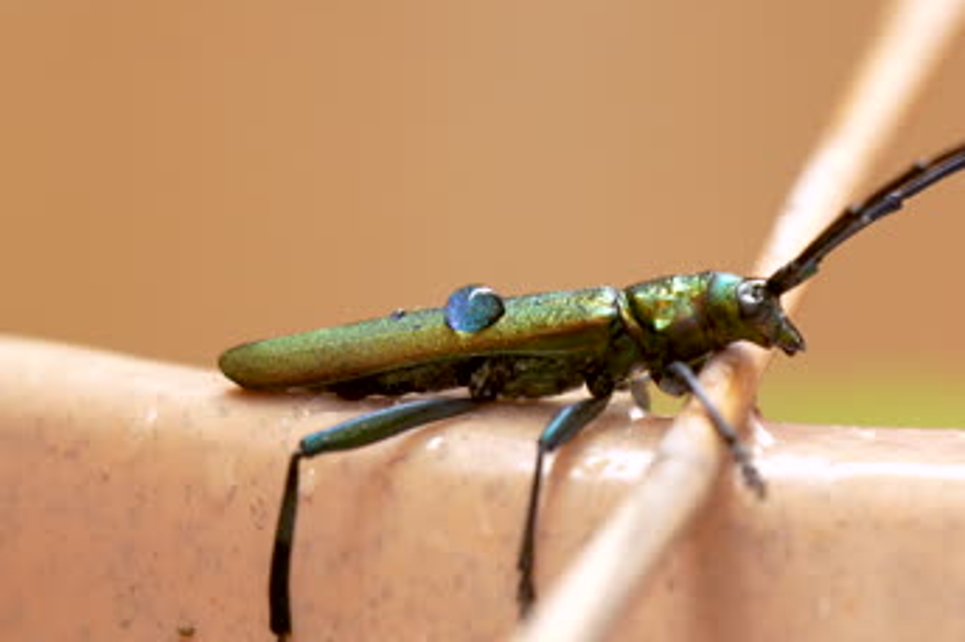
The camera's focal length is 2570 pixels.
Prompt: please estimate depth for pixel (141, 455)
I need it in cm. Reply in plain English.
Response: The distance between the lens and pixel (141, 455) is 10.3 cm.

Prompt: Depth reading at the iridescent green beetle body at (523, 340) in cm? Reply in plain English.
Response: The iridescent green beetle body at (523, 340) has a depth from the camera of 11.7 cm.

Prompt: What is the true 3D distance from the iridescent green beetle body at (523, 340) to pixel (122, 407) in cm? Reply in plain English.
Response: The Euclidean distance from the iridescent green beetle body at (523, 340) to pixel (122, 407) measures 2.1 cm.

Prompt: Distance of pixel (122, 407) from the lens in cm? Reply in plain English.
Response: From the lens, pixel (122, 407) is about 10.4 cm away.

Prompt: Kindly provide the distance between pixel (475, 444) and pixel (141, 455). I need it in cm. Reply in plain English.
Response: The straight-line distance between pixel (475, 444) and pixel (141, 455) is 1.4 cm.

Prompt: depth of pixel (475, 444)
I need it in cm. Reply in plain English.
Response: The distance from the camera to pixel (475, 444) is 10.0 cm.

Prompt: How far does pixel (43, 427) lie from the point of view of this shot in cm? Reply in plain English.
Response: The z-distance from the camera to pixel (43, 427) is 10.5 cm.

